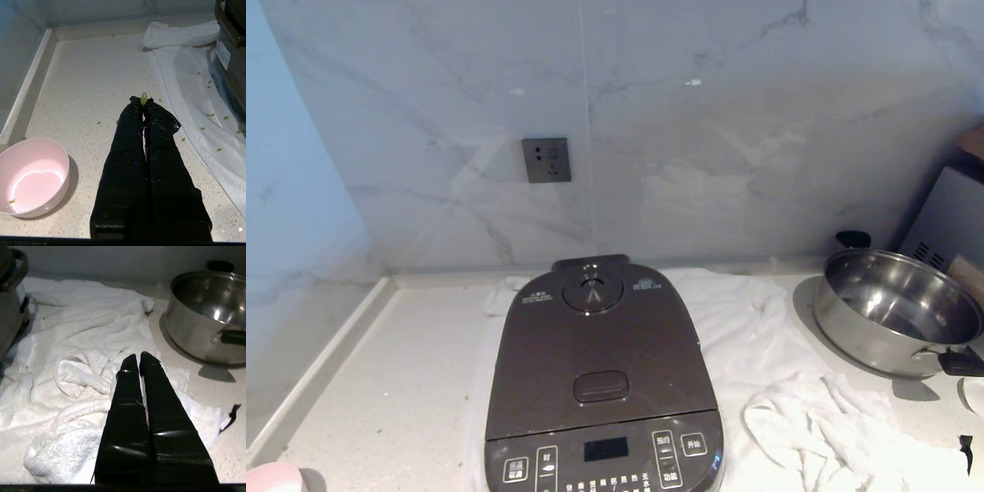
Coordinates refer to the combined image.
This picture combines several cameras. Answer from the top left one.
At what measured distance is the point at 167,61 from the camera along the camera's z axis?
1.697ft

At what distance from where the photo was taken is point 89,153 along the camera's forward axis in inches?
14.61

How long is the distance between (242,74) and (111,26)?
39.7 cm

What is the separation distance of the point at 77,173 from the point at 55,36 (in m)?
0.43

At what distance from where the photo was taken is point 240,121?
1.258ft

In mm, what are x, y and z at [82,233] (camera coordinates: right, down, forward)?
(-55, 147, 290)

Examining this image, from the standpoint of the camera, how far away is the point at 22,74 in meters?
0.44

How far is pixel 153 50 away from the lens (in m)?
0.55

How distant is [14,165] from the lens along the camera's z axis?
0.34 m

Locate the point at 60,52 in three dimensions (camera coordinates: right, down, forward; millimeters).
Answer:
(-165, -187, 583)

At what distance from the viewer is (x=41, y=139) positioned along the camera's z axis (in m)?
0.34

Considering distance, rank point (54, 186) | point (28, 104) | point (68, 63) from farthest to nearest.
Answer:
point (68, 63) → point (28, 104) → point (54, 186)

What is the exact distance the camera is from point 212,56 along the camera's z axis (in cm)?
52.0

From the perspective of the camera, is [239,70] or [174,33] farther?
[174,33]

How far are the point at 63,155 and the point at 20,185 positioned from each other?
8.4cm

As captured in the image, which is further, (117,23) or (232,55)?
(117,23)

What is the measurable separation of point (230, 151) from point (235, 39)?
0.17 meters
